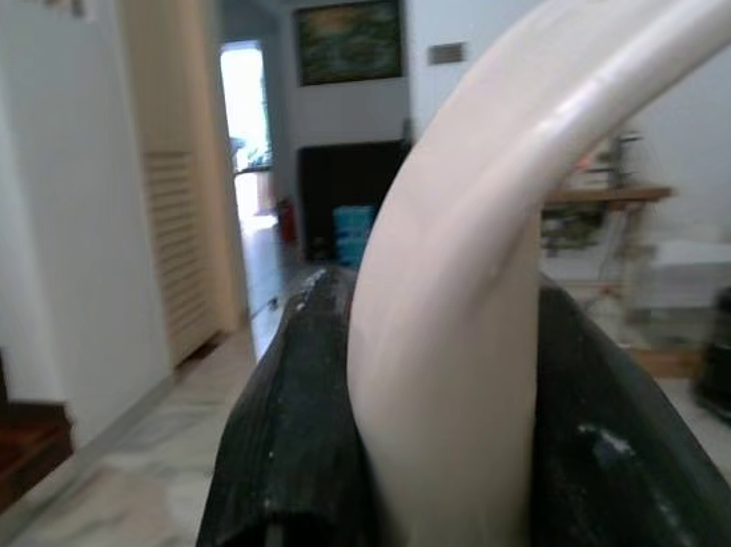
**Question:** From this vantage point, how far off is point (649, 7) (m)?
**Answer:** 0.072

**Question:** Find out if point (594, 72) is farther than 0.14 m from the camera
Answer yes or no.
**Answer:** No

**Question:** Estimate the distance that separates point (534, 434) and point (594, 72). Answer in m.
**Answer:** 0.050

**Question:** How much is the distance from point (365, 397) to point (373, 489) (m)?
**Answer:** 0.010

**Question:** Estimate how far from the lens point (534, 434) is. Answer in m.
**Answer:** 0.065

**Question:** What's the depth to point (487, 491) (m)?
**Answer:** 0.062

